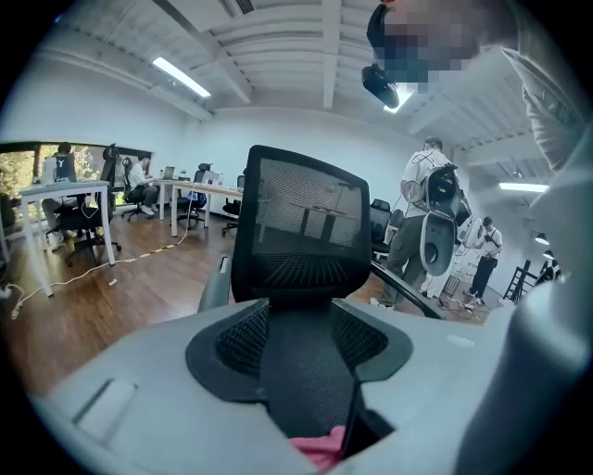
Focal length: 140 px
From the viewpoint of this photo, the backrest at (302,219) is 16.3 inches away.
The front-to-back separation from point (307,222) back to point (341,141) is 71.4 inches.
The distance from the camera to point (193,125) exceeds that to point (407,134) by 19.7 inches.
Looking at point (271,276) and point (295,139), the camera sits closer to point (271,276).
From the viewpoint of this photo, point (211,276) is 9.6 inches away.
